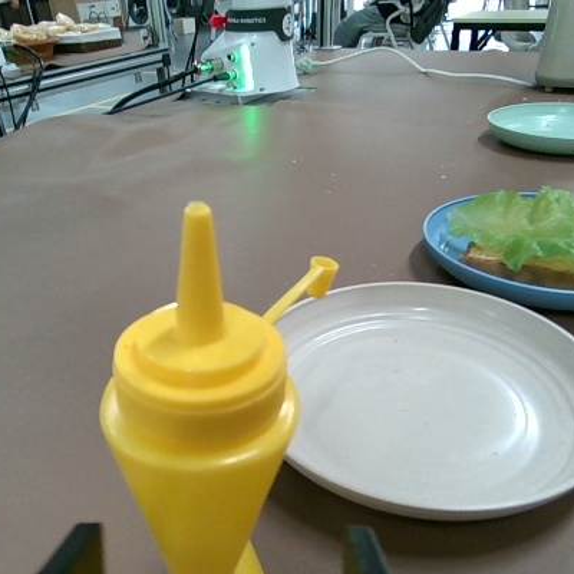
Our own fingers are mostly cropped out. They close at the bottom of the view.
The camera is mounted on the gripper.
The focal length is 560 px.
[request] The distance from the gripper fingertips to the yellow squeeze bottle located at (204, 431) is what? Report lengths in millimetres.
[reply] Around 67 millimetres
